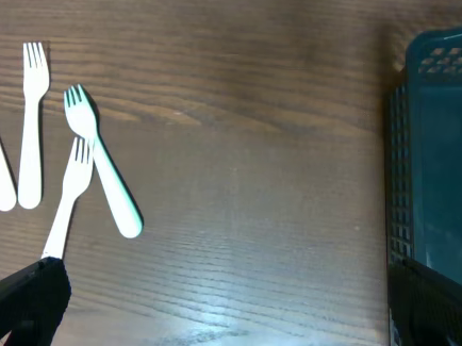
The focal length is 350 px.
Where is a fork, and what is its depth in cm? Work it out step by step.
Pixel: (80, 116)
Endpoints: (69, 90), (134, 237)
Size in pixels = √((134 - 69)² + (237 - 90)²) = 161 px
Actual size ≈ 15.9 cm
Depth = focal length · actual size / size in pixels = 350 · 15.9 / 161 = 34.6 cm
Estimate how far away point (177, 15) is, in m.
0.343
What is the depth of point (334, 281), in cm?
30.4
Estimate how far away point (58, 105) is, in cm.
34.5
